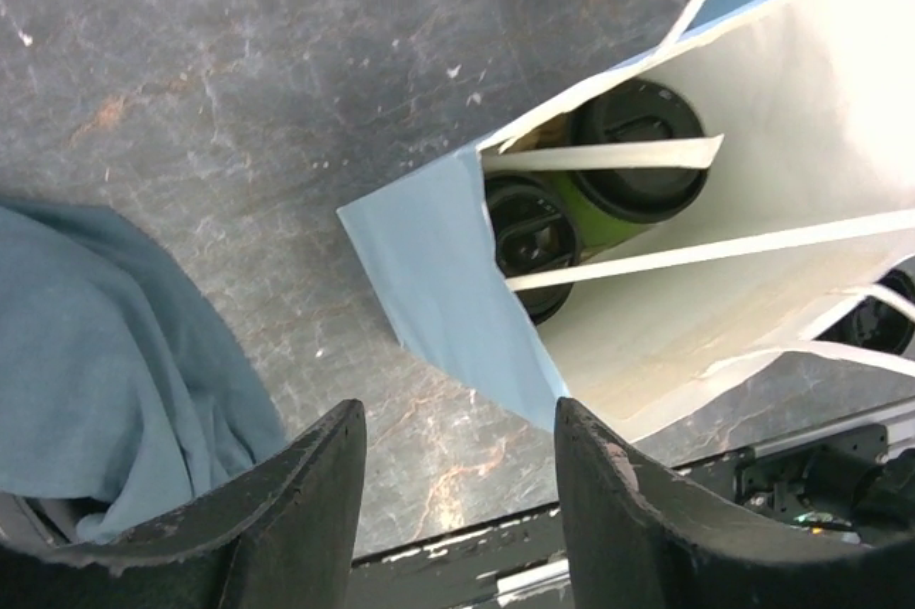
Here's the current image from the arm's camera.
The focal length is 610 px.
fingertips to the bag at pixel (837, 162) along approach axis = 18 cm
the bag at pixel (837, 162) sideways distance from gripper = Right: 19 cm
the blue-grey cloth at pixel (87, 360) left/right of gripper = Left
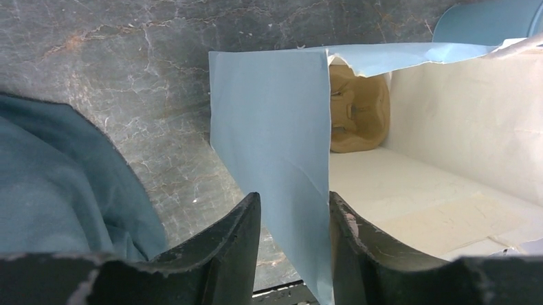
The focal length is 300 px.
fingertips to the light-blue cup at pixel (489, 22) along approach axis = 30 cm
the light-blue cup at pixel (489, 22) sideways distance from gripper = Right: 25 cm
